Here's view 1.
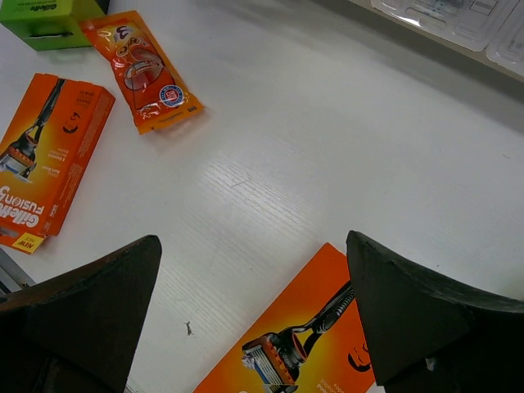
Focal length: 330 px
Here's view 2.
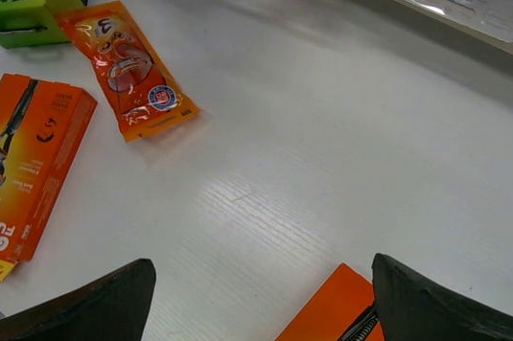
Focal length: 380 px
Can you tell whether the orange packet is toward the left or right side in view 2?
left
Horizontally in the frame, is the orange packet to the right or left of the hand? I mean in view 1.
left
